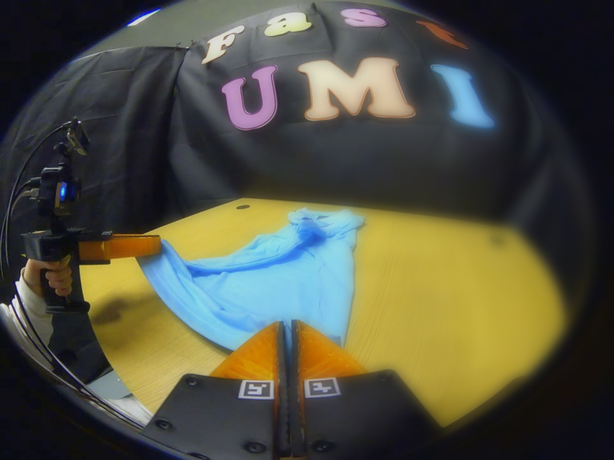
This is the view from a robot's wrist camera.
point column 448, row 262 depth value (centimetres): 30.9
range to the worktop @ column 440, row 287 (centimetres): 25.0
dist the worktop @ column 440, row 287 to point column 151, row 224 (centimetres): 108.2
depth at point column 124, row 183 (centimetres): 57.9
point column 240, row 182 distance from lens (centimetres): 82.0
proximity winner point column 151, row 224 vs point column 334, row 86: point column 334, row 86
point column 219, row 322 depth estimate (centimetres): 17.9
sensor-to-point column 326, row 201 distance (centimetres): 72.0
